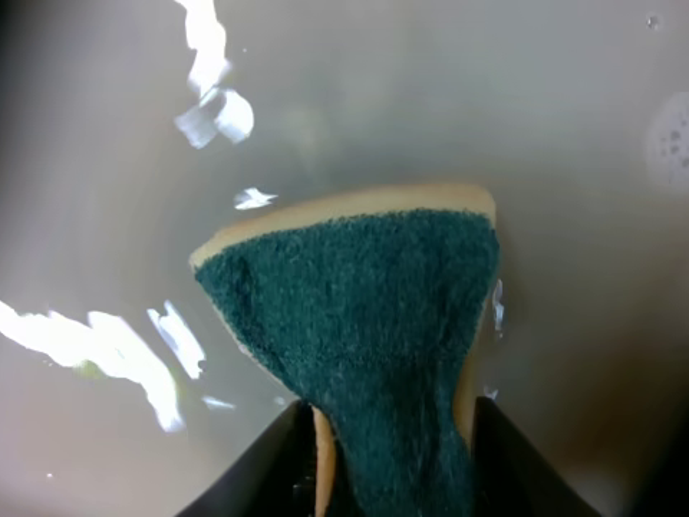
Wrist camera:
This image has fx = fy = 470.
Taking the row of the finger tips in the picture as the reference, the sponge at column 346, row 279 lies above it.
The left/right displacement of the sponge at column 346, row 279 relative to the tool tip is 7 mm to the left.
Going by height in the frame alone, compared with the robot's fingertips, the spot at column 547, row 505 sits lower.
